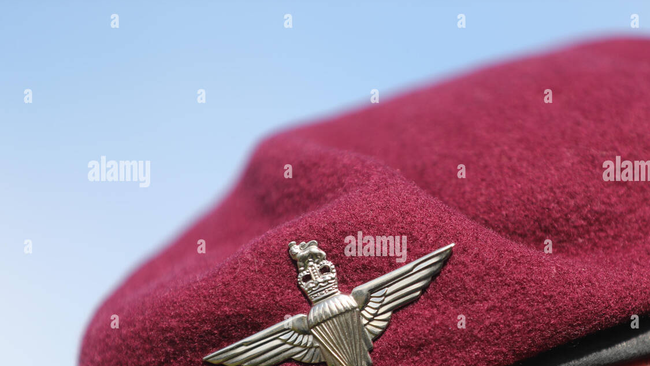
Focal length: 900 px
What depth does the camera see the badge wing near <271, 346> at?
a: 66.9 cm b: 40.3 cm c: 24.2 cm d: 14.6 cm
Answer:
c
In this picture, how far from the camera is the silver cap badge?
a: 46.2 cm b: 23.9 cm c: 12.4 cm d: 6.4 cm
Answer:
b
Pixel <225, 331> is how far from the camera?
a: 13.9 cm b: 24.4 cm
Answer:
b
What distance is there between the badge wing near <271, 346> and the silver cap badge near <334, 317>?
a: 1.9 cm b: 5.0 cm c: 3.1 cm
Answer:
a
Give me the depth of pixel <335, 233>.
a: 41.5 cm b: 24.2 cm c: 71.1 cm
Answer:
b
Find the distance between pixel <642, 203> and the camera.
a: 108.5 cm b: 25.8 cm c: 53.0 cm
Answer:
b
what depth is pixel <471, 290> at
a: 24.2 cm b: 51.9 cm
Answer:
a
